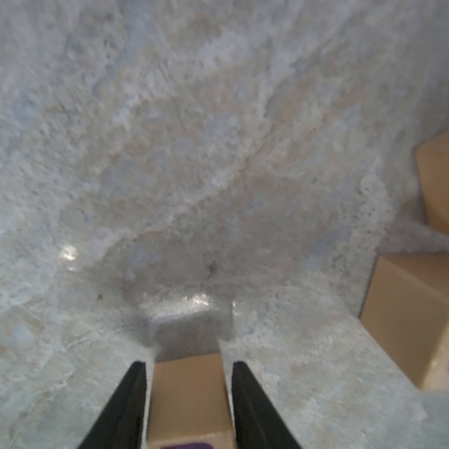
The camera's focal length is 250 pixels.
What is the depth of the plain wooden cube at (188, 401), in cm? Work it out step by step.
Real size ≈ 2.7 cm
Endpoints: (150, 401), (228, 401)
Size in the image = 228 − 150 = 78 px
Depth = focal length × real size ÷ size in the image = 250 × 2.7 ÷ 78 = 8.7 cm
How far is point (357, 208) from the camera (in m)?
0.086
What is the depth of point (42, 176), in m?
0.079
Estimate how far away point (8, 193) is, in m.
0.081
